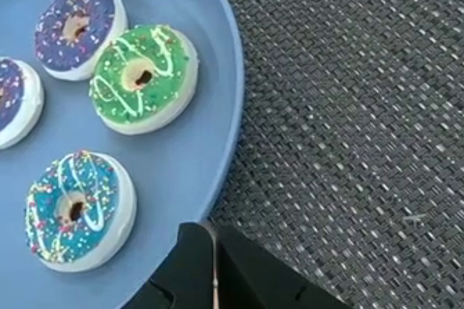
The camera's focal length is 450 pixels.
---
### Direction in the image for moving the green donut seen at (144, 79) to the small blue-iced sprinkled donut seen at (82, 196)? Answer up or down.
down

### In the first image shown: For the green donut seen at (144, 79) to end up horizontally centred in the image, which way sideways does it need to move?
right

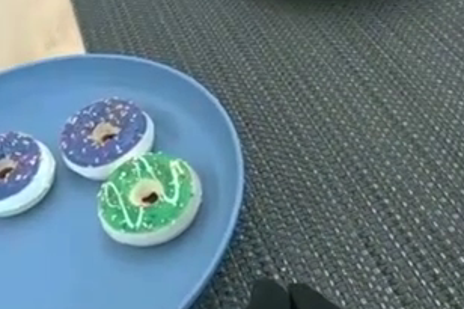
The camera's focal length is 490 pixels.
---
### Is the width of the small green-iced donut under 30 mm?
nope

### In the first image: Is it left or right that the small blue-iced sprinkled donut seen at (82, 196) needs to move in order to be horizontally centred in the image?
right

